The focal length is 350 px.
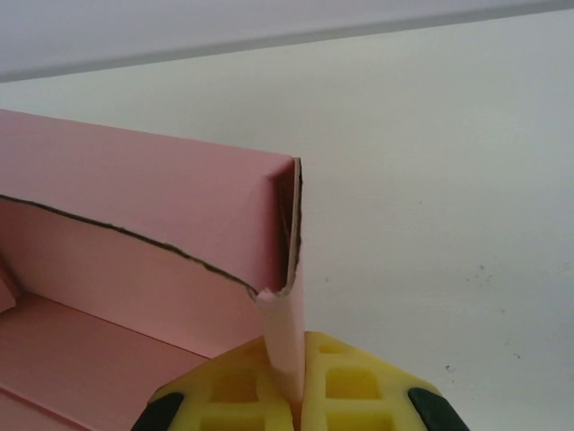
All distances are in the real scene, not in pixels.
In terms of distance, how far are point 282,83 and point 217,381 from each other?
32.9 cm

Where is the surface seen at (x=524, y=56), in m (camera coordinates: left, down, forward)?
(-0.223, -0.150, 0.328)

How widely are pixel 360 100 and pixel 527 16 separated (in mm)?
200

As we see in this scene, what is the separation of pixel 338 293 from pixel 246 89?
22.6 centimetres

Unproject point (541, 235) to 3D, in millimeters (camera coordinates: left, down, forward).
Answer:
(-181, 15, 249)

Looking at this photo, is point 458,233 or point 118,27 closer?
point 458,233

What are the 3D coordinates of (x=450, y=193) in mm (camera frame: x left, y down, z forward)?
(-127, -17, 273)

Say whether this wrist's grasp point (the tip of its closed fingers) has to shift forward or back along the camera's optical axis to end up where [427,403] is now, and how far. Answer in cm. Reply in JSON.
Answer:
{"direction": "back", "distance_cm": 3.4}

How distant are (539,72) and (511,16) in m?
0.10

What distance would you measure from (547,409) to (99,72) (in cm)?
50.2

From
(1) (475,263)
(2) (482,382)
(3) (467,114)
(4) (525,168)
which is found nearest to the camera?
(2) (482,382)

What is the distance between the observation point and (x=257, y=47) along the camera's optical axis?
0.40 metres

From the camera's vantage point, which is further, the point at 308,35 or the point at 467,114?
the point at 308,35

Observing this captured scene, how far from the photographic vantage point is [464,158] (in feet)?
0.94

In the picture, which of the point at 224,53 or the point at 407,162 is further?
the point at 224,53

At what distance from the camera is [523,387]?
0.684 feet

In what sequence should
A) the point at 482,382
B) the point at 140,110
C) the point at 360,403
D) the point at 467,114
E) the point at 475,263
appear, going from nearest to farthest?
the point at 360,403
the point at 482,382
the point at 475,263
the point at 467,114
the point at 140,110

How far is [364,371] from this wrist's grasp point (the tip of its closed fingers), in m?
0.03

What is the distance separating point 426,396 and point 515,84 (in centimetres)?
34.5

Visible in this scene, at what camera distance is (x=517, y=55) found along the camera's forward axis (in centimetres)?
32.9

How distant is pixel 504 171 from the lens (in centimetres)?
27.6

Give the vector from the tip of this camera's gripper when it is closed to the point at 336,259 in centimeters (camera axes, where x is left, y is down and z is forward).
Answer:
(-3.4, -0.2, 16.7)

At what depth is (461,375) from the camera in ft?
0.71

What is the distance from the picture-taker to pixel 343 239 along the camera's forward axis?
10.52 inches

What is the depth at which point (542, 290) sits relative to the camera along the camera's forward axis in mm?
232

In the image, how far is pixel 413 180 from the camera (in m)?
0.28

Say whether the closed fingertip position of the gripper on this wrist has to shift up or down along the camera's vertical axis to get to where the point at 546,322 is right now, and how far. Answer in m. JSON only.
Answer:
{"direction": "down", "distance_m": 0.033}
